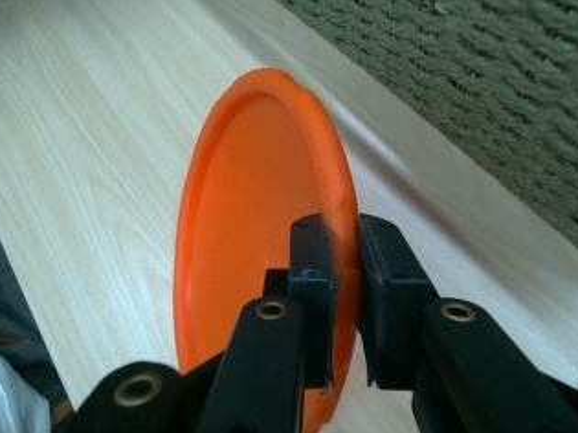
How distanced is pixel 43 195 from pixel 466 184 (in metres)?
0.268

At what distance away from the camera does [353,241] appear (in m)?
0.093

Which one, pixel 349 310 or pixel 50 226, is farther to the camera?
pixel 50 226

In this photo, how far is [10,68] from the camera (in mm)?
327

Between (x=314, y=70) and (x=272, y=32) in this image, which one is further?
(x=272, y=32)

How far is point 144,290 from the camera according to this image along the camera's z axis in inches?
9.04

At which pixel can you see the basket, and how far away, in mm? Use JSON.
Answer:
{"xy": [538, 116], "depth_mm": 160}

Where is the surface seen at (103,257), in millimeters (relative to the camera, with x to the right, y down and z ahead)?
(-112, 25, 243)

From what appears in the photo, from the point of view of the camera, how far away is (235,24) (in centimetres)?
29.2

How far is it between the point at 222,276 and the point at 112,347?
0.082 m

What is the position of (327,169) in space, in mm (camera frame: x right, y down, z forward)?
(10, -12, 103)

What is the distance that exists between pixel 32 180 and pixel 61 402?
0.171 meters

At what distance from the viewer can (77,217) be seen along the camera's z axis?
10.17 inches

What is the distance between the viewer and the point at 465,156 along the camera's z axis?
0.218 m

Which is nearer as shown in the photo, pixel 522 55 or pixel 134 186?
pixel 522 55

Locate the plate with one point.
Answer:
(250,244)

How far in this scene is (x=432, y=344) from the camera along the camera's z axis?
0.209ft

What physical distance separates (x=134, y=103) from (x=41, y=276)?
13.0cm

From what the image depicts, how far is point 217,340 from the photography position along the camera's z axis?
0.192m
